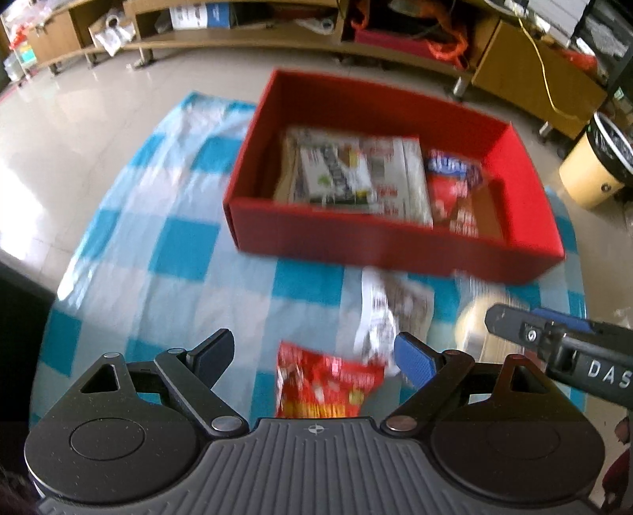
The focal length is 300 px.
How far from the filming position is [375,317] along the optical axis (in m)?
0.218

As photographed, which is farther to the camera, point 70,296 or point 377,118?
point 377,118

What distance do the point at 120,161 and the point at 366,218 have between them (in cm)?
71.0

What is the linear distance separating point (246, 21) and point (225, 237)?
2.910 ft

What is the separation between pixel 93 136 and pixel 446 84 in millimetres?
1155

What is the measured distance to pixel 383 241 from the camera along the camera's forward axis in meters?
0.201

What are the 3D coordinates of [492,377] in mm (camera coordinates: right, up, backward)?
(63, -39, -86)

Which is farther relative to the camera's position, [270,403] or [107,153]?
[107,153]

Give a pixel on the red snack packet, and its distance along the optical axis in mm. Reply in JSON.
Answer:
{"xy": [326, 386], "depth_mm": 186}

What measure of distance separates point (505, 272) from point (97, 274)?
14.37 inches

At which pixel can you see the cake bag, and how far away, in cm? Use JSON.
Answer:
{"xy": [476, 320], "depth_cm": 19.7}

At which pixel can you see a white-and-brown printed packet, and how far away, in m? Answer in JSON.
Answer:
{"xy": [389, 313], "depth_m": 0.214}

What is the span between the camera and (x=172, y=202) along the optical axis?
0.250 m

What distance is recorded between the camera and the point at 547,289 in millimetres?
255

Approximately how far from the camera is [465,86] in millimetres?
724

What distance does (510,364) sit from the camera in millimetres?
82

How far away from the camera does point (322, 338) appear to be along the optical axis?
217 mm

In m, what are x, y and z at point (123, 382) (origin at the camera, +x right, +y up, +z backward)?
(-0.056, -0.033, -0.068)

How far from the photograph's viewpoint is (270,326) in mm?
217

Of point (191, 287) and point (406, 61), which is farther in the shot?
point (406, 61)
